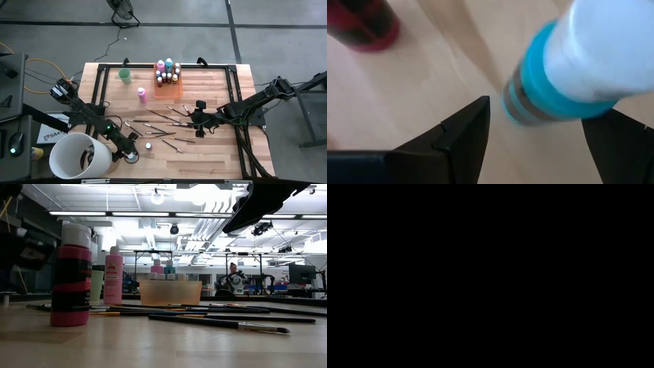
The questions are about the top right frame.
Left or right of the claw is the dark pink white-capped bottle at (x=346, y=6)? left
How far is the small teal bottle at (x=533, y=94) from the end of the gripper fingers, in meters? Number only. 0.041
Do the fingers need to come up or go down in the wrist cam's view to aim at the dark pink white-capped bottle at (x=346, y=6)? up
